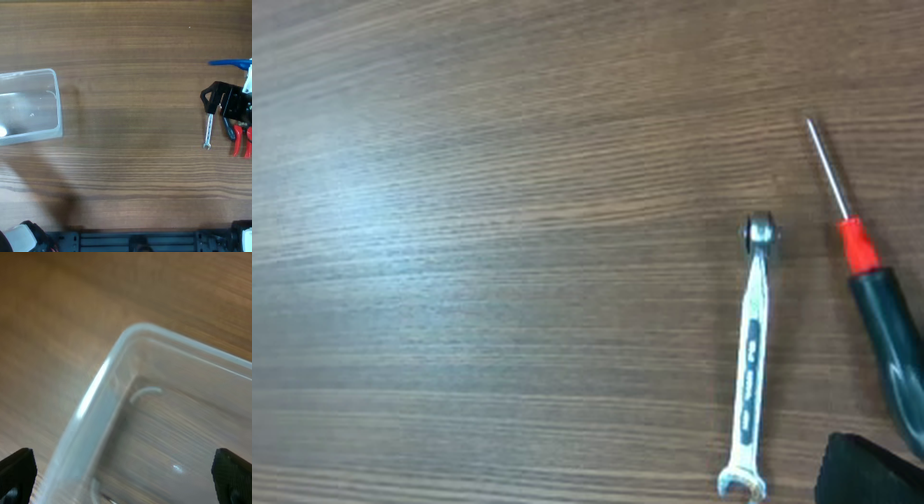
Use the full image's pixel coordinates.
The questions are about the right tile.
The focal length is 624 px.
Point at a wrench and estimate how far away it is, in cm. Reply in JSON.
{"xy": [748, 360], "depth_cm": 26.4}
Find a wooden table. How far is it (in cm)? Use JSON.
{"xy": [446, 118], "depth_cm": 35.2}
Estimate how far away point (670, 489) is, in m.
0.287
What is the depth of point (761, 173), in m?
0.284
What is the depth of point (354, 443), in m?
0.356
